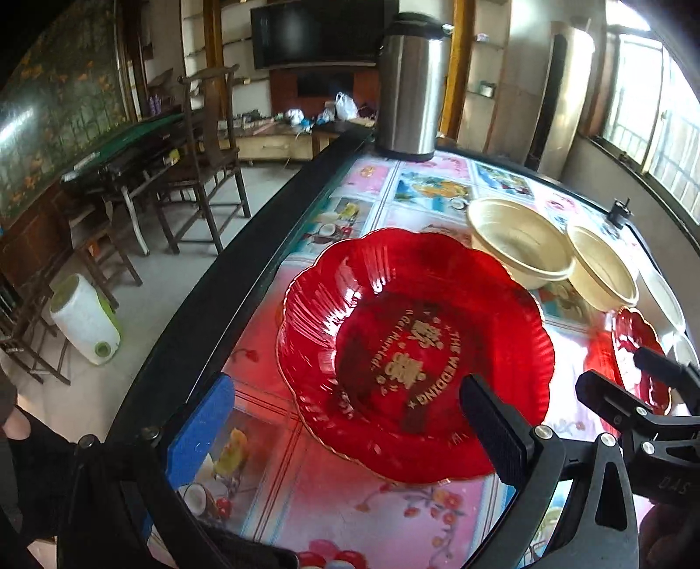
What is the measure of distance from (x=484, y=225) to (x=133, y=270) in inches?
63.94

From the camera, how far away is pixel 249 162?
2.11 metres

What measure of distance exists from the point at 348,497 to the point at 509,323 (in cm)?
18.5

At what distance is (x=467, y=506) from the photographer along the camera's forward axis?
127 millimetres

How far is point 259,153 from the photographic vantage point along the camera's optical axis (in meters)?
2.00

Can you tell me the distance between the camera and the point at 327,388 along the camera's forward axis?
17.4cm

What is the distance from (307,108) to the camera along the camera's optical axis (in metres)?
1.98

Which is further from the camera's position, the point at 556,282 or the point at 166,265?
the point at 166,265

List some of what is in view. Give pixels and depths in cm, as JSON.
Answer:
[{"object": "large red plate", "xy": [416, 345], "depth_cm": 20.9}]

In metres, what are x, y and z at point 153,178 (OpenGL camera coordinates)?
(-1.038, 0.635, -1.068)

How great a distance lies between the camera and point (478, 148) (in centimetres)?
179.4

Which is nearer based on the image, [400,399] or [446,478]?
[446,478]

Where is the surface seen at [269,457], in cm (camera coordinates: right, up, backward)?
(-5.1, -10.5, -14.9)

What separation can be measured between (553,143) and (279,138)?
6.959ft

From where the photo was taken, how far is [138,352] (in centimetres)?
95.0

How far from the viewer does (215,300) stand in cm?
23.1

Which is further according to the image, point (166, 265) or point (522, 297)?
point (166, 265)

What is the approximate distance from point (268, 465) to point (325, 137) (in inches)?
73.30
